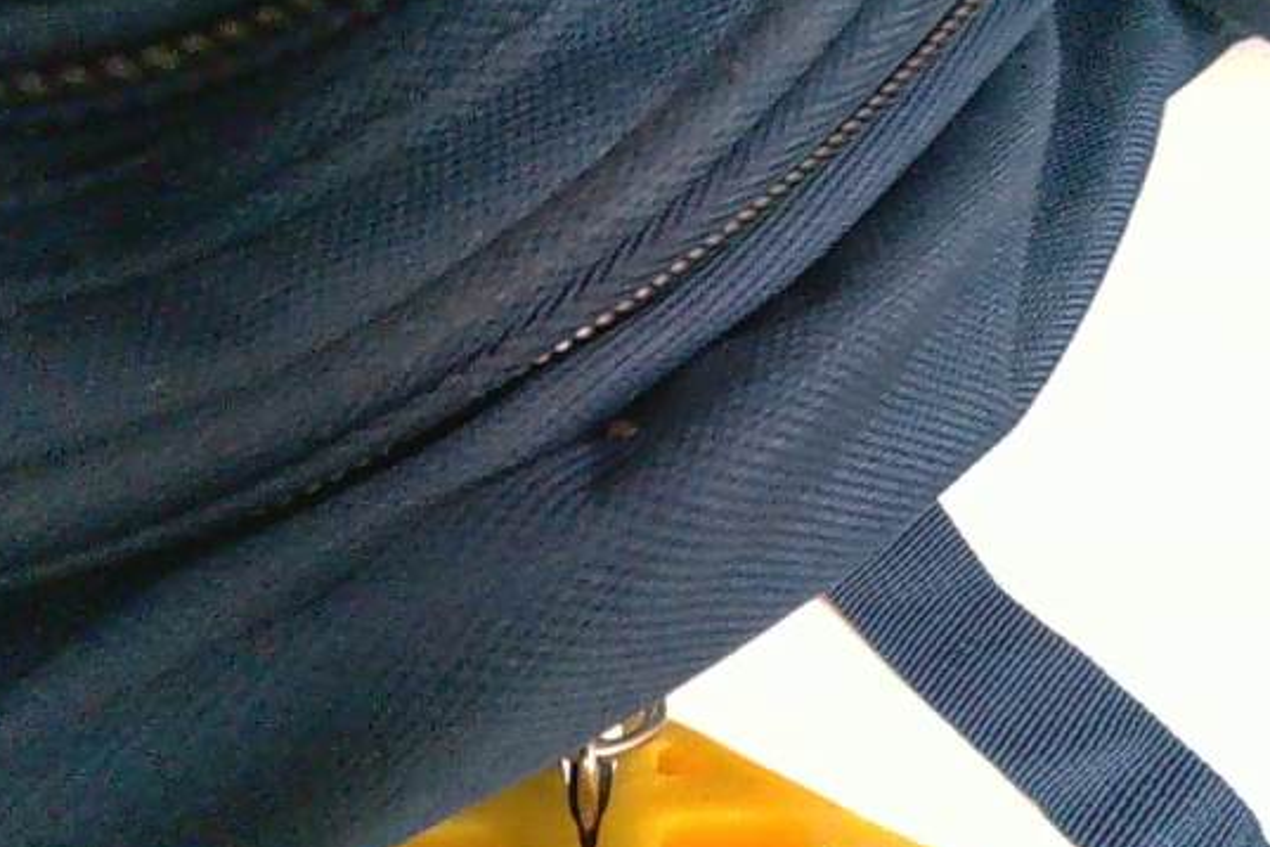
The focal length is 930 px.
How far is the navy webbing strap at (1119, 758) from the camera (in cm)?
14.9
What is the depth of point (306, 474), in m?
0.066
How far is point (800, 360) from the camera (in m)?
0.073
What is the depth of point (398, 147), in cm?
6.3
